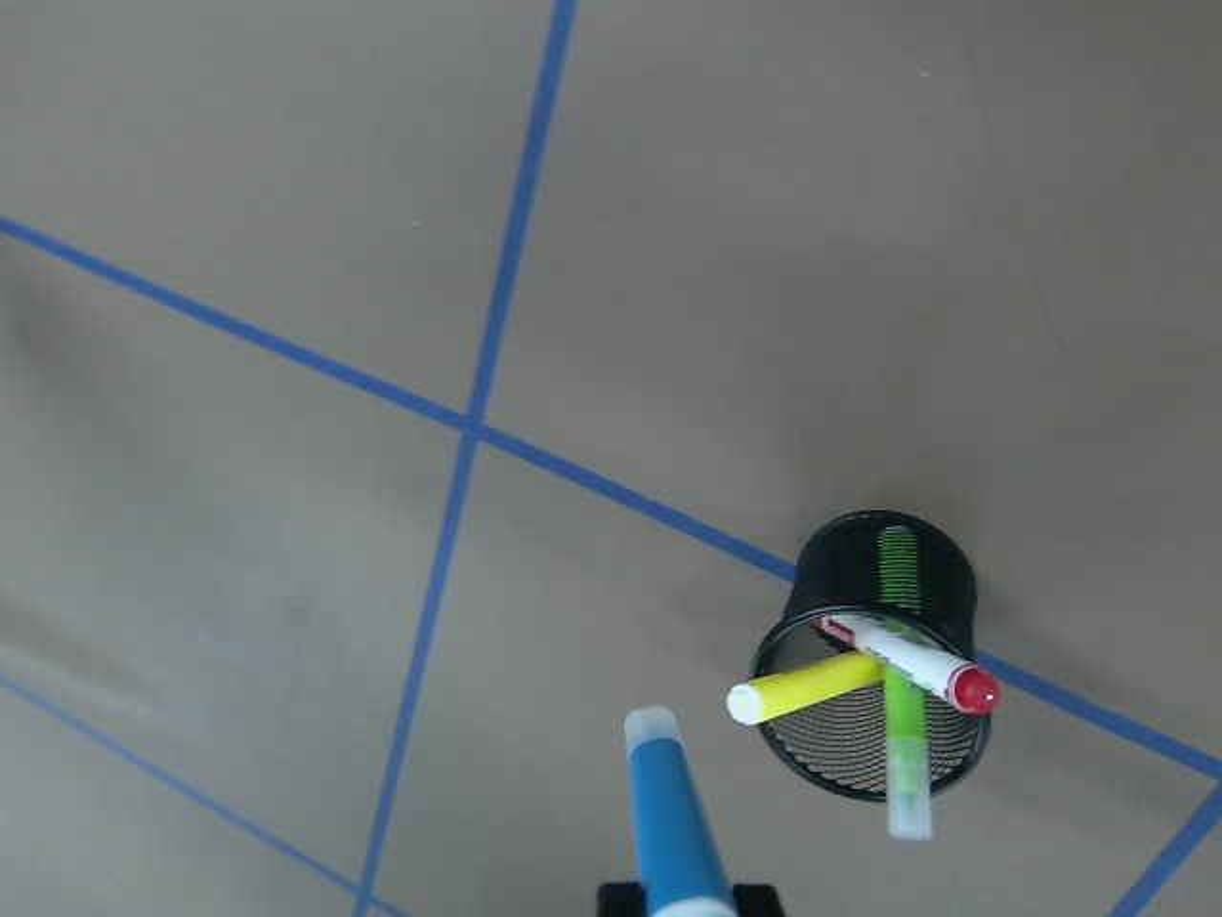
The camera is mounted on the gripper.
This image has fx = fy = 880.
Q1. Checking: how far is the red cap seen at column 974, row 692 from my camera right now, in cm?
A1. Roughly 28.4 centimeters from the viewpoint.

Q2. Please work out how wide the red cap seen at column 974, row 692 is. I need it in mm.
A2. I'd put it at 16 millimeters.

